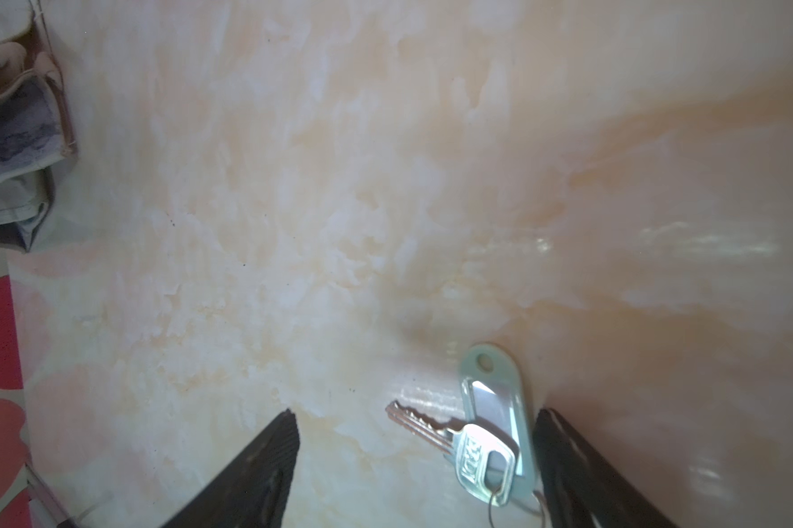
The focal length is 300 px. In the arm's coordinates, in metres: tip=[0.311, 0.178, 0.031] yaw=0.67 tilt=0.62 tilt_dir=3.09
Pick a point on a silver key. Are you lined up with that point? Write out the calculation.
Silver key: pixel (469, 443)
Where the gripper would land if it went straight down: (441, 398)
Error right in the picture ≈ 0.011 m
Error up in the picture ≈ -0.012 m
Picture right, in the arm's axes = (cos(yaw), sin(yaw)) = (cos(0.67), sin(0.67)) = (0.784, 0.621)
Picture up, in the arm's axes = (-sin(yaw), cos(yaw)) = (-0.621, 0.784)
Move = error right · picture right + error up · picture up = 0.011 · (0.784, 0.621) + (-0.012) · (-0.621, 0.784) = (0.016, -0.003) m
New position = tip + move = (0.311, 0.178) + (0.016, -0.003) = (0.327, 0.175) m
Distance to move = √(0.016² + (-0.003)²) = 0.016 m
Lined up (within 0.02 m)? 0.016 < 0.02, so yes
